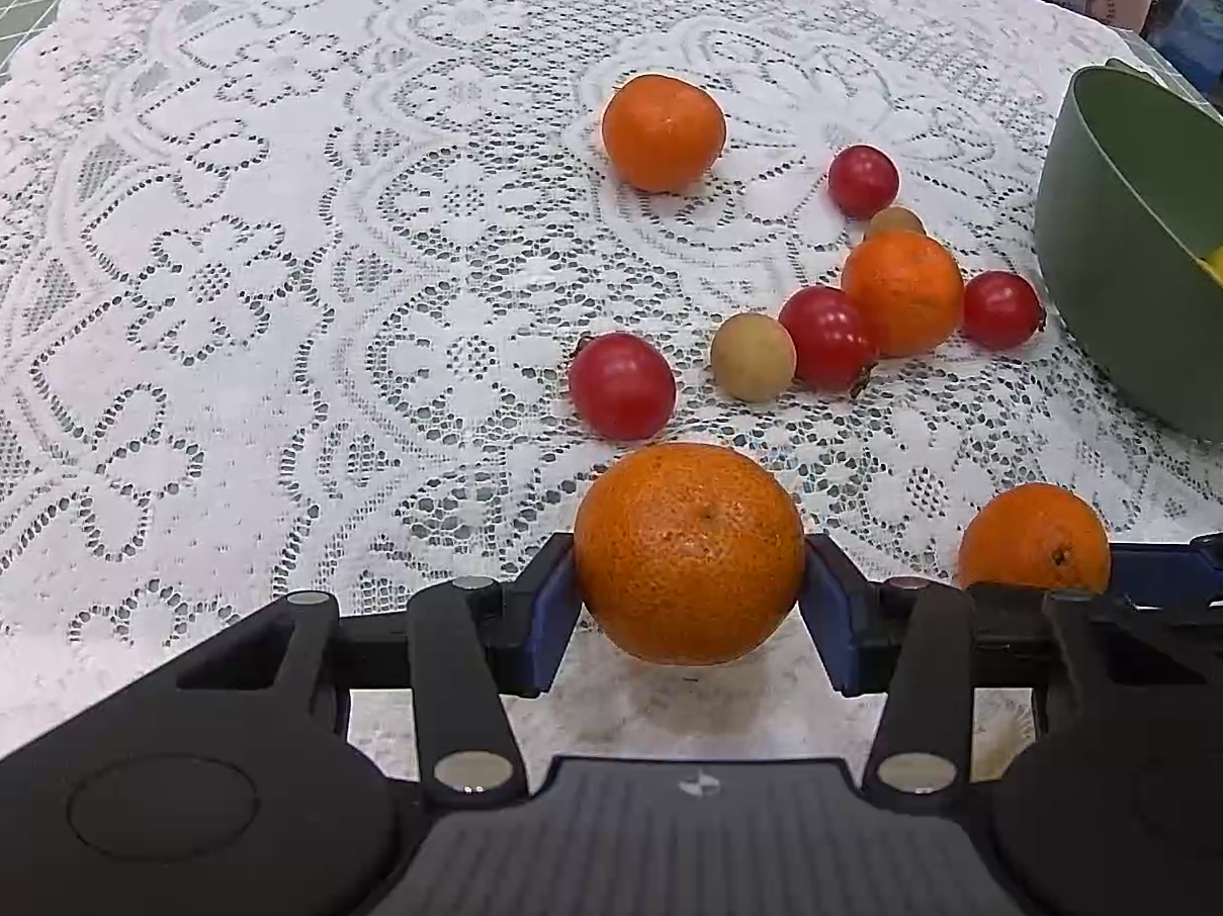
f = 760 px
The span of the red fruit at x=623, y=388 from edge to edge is 0.029 meters.
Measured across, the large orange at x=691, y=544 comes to 0.042 meters.
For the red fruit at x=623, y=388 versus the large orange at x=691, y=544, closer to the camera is the large orange.
